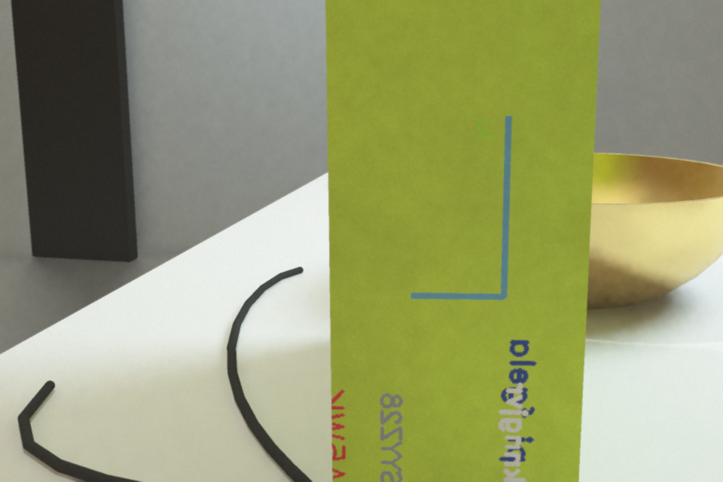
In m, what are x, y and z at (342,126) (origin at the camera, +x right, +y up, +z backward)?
(-0.005, 0.028, -0.239)

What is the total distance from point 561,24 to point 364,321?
87 millimetres

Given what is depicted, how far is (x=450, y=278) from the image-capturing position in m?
0.245

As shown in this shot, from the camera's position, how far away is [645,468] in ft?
1.008

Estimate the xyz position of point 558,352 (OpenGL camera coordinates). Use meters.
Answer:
(0.050, -0.028, -0.248)

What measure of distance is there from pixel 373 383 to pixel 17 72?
3.361 meters

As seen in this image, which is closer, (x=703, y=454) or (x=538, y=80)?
(x=538, y=80)

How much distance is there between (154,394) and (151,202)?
3212mm

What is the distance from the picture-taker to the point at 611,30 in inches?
142.39

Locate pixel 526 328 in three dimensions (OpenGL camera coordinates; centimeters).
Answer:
(4.2, -2.2, -24.7)

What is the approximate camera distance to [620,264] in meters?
0.433

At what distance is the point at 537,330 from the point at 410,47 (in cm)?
7.7

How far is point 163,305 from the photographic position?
48.7 centimetres

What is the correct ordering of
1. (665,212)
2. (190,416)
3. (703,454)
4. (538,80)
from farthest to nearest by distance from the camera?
(665,212) → (190,416) → (703,454) → (538,80)

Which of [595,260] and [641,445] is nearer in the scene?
[641,445]

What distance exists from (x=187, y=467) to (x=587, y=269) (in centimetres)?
14.5

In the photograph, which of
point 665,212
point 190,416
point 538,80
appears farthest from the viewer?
point 665,212

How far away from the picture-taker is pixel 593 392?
371 mm

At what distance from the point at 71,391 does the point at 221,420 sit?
0.223ft

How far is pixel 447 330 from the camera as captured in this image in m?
0.248

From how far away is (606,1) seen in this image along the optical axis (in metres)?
3.591

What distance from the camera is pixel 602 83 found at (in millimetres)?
3656
